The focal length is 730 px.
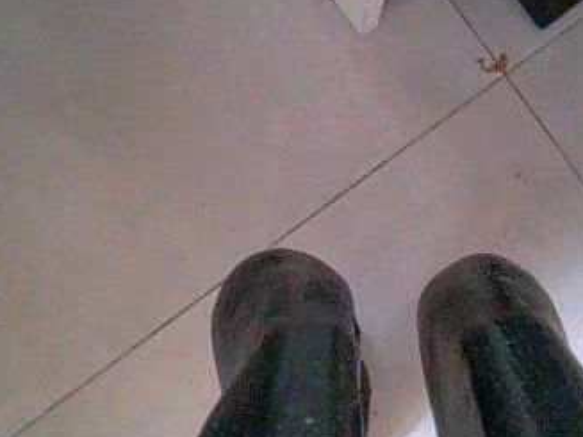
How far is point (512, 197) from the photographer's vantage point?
2.157 feet

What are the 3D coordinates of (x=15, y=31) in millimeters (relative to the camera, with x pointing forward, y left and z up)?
(716, 262, 178)

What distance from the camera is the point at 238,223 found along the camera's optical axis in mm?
686

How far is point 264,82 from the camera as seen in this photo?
678mm

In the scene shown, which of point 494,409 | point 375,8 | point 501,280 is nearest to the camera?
point 494,409

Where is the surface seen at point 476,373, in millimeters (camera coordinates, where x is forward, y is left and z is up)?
(71, -18, -15)

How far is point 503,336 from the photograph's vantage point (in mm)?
74

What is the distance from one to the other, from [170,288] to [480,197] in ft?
0.983

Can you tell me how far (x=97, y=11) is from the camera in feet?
2.330

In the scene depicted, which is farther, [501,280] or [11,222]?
[11,222]

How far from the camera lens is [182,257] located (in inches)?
27.06

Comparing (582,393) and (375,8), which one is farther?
(375,8)

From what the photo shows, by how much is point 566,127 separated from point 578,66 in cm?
5.9

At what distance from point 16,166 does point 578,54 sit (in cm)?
53.7

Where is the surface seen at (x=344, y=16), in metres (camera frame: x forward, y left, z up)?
(0.685, -0.051, 0.188)

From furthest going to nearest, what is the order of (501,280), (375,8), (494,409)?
1. (375,8)
2. (501,280)
3. (494,409)

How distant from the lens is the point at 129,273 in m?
0.690

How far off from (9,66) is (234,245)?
274 millimetres

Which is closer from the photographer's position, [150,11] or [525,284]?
[525,284]

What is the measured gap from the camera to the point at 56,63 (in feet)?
2.327

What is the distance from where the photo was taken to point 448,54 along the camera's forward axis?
0.673 meters

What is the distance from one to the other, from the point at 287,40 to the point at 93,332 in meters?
0.327

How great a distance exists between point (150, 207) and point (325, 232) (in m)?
0.165
